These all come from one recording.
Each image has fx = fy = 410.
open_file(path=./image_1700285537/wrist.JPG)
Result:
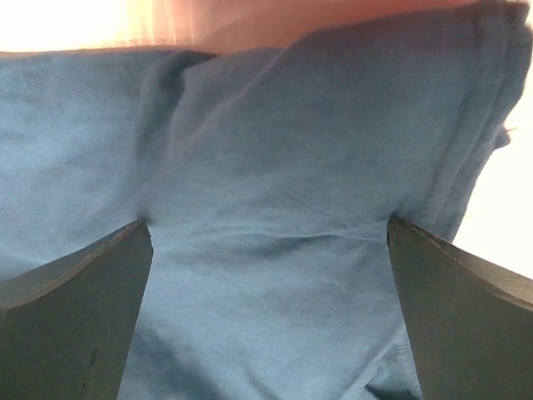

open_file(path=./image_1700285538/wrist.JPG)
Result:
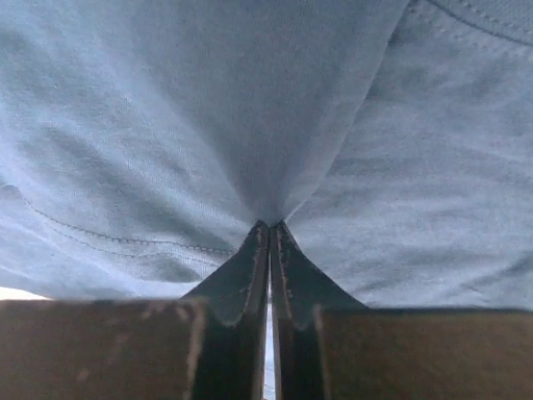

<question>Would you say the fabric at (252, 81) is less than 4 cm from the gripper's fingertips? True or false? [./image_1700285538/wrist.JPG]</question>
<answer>false</answer>
